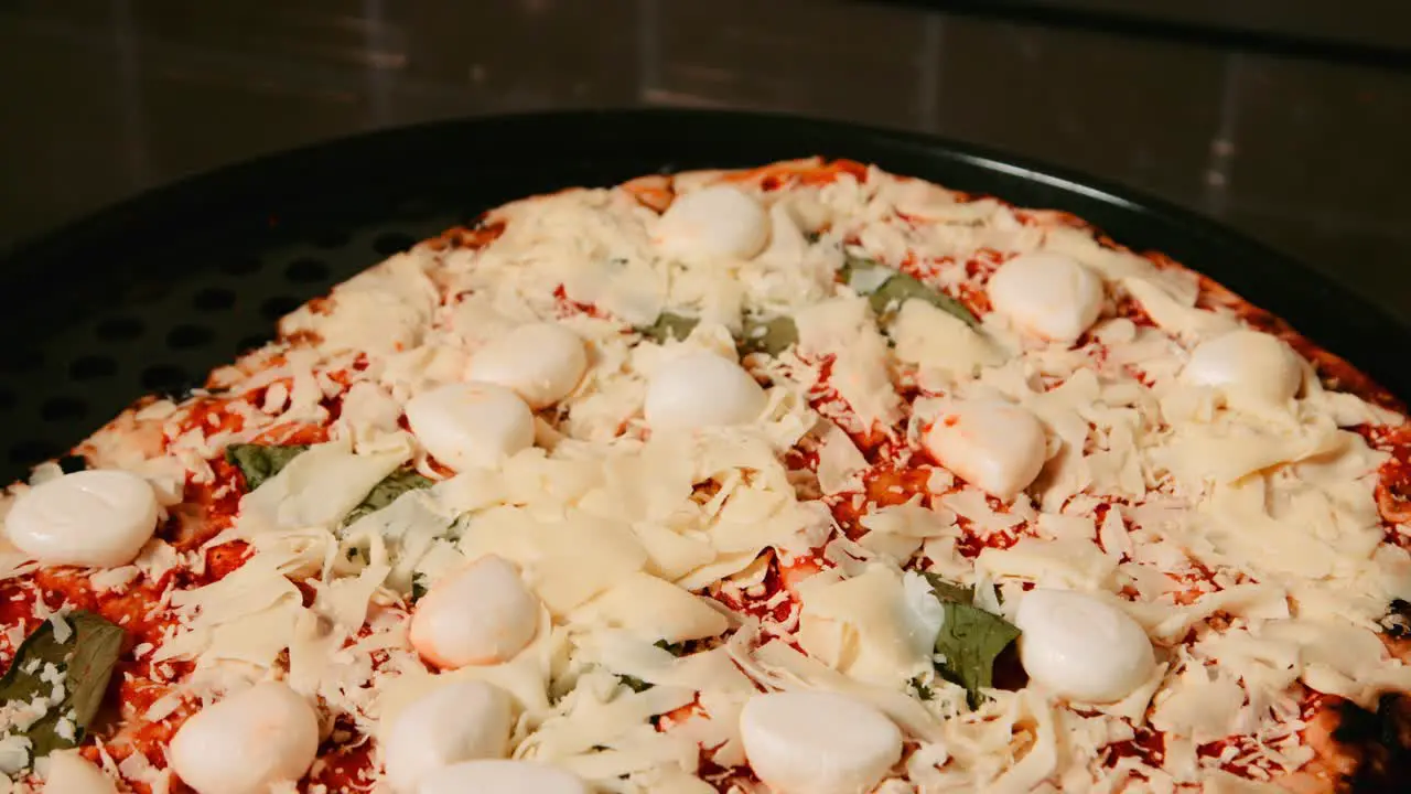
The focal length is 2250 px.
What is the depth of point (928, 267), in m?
0.491
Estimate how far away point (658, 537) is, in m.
0.407
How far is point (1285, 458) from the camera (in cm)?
43.2
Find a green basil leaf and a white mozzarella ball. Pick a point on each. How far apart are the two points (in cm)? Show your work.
Green basil leaf: at (968, 640), depth ≈ 39.2 cm
White mozzarella ball: at (1081, 646), depth ≈ 38.4 cm
Gap in the image plane ≈ 1.8 cm
Depth gap = 39.2 - 38.4 = 0.8 cm
Total distance = √(gap in the image plane² + depth gap²) = √(1.8² + 0.8²) = 2.0 cm
